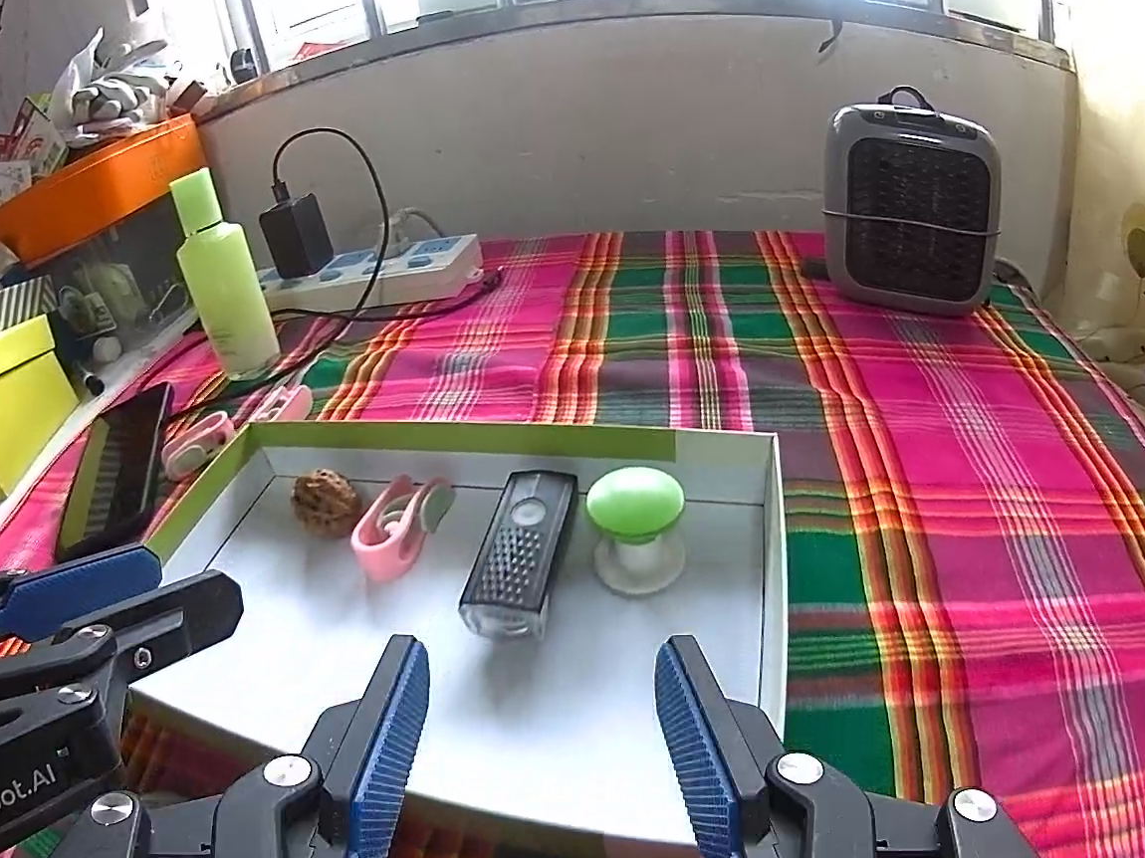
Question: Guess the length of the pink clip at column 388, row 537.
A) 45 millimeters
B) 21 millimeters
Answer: A)

